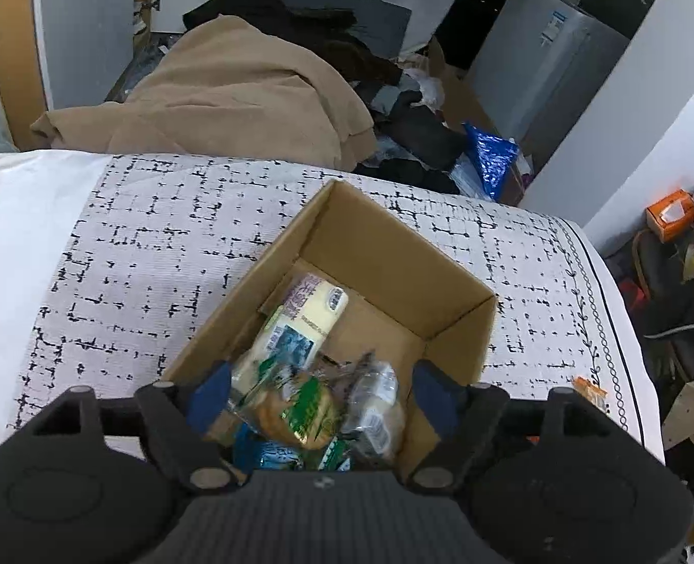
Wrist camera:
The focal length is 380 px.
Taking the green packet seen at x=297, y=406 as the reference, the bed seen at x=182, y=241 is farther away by 4 inches.
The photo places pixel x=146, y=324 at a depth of 11 inches.
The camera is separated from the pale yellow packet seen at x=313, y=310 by 11 inches.
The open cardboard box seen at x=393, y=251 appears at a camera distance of 11 inches.
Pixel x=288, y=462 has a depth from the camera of 9 inches.
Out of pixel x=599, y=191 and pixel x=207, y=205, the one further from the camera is pixel x=599, y=191.
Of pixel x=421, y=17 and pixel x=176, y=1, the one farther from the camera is pixel x=421, y=17.
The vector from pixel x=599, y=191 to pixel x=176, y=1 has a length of 67 inches.
